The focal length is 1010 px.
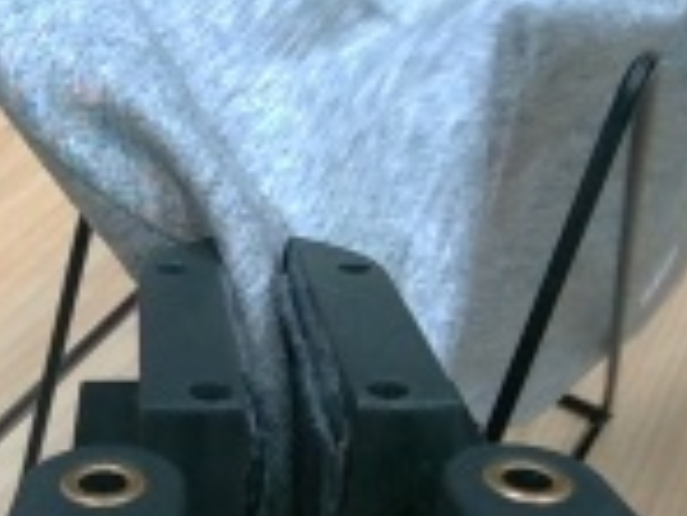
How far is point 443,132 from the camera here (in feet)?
0.49

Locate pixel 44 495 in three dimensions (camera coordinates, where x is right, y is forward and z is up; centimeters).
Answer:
(-2.2, 7.0, -1.7)

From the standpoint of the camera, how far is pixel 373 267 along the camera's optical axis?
111mm

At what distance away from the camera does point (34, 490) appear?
70 millimetres

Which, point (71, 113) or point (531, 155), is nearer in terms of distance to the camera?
point (71, 113)

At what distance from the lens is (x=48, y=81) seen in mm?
124

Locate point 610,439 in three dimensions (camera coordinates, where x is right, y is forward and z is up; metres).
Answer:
(0.083, 0.335, -0.059)

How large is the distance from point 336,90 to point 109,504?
3.75 inches

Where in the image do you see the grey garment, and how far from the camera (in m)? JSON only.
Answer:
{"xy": [359, 16], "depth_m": 0.165}

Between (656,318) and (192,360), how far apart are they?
0.31m

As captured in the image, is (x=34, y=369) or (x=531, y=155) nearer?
(x=531, y=155)

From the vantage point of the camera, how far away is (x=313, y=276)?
10.7 centimetres

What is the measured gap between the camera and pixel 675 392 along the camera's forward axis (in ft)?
1.15

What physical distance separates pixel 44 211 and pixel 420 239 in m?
0.29

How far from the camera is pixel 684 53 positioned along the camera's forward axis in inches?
7.83

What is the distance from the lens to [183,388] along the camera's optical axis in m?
0.09

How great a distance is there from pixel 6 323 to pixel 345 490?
291 millimetres

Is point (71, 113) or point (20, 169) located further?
point (20, 169)
